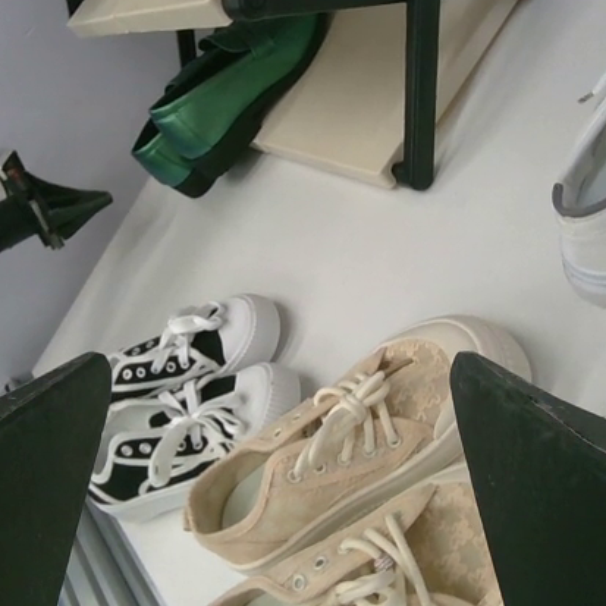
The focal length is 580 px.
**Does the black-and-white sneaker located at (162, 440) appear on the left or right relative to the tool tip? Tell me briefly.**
To grasp the black-and-white sneaker located at (162, 440), the jaws have to slide left.

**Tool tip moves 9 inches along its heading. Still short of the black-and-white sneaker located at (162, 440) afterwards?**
nope

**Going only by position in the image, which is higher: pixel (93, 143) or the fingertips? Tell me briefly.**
Pixel (93, 143) is higher in the image.

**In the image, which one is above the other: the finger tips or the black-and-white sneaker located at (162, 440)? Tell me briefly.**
In the image, the finger tips are above the black-and-white sneaker located at (162, 440).

